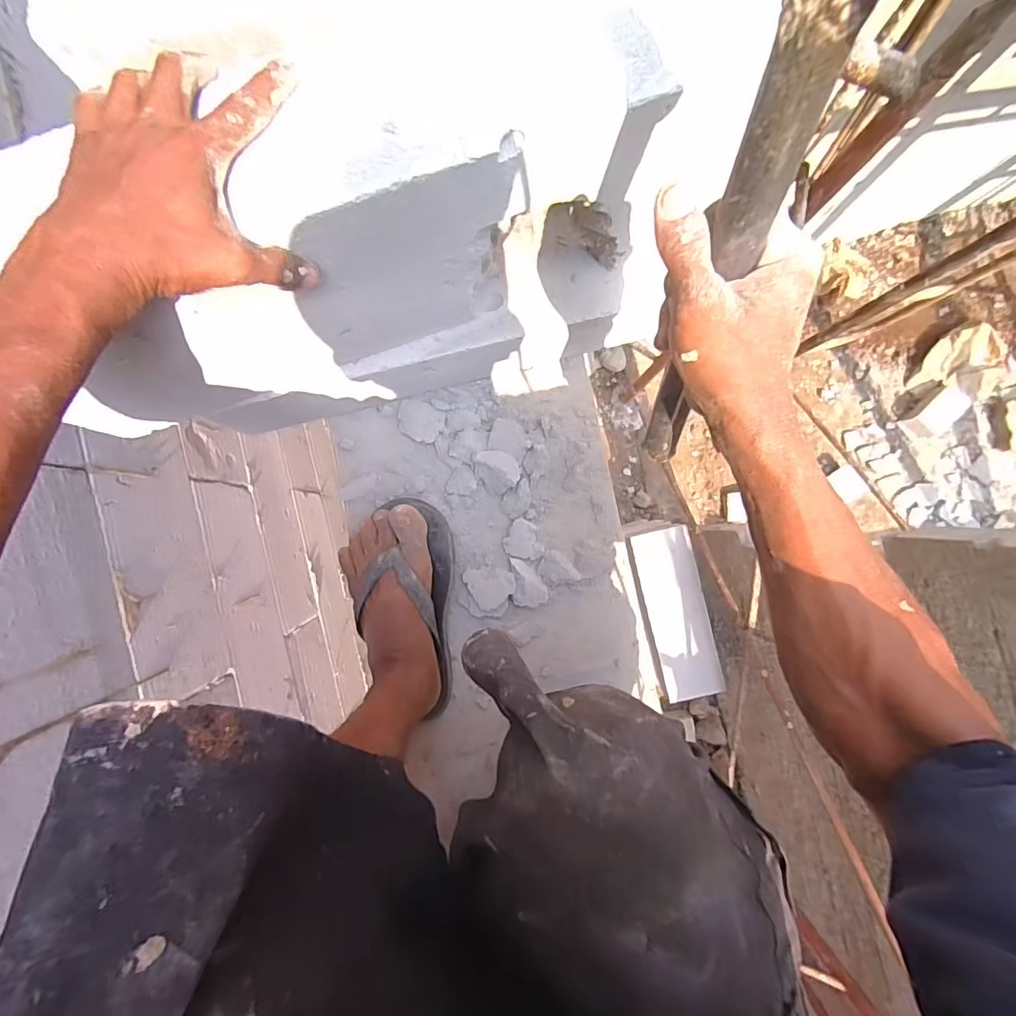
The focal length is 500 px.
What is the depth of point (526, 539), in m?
0.539
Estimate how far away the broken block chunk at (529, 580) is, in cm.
53.8
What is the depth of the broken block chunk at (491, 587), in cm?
53.8
